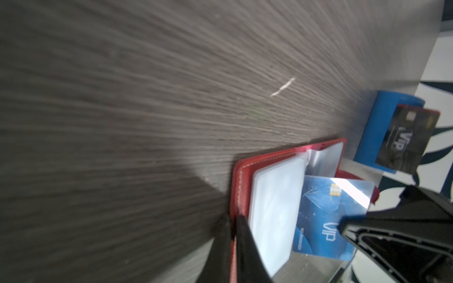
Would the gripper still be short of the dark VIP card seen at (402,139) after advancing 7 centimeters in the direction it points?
Yep.
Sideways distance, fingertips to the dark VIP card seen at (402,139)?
Right by 24.0 centimeters.
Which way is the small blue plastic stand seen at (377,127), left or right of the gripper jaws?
Right.
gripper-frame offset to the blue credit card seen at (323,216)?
Right by 7.9 centimeters / down by 2.6 centimeters / forward by 2.8 centimeters.
